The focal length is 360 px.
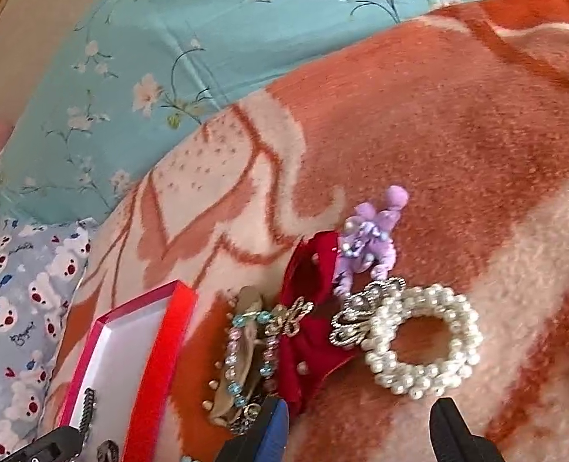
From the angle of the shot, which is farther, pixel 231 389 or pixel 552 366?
pixel 231 389

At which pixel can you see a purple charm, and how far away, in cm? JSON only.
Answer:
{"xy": [371, 238], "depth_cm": 22.3}

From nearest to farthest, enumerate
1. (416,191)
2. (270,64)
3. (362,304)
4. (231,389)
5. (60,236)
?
1. (362,304)
2. (231,389)
3. (416,191)
4. (270,64)
5. (60,236)

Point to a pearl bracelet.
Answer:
[424,344]

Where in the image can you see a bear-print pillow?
[7, 332]

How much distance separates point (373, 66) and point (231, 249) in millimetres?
266

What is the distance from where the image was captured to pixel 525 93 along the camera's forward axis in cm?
22.3

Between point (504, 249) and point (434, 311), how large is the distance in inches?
2.01

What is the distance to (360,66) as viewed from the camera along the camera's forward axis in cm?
40.1

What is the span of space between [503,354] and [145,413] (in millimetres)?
266

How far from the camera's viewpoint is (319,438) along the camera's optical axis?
0.540 feet

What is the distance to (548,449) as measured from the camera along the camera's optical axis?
8.4 centimetres

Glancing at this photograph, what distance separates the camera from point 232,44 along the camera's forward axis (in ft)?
1.514

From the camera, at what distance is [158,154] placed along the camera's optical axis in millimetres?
585

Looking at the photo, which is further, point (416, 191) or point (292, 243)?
point (292, 243)

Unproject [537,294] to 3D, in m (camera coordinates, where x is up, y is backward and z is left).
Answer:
(-0.024, -0.133, -0.113)

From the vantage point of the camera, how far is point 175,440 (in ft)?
0.807

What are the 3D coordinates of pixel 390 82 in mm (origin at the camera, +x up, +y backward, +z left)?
(172, -374, -109)

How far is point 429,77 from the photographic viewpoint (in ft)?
1.095

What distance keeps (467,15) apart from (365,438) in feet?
1.469
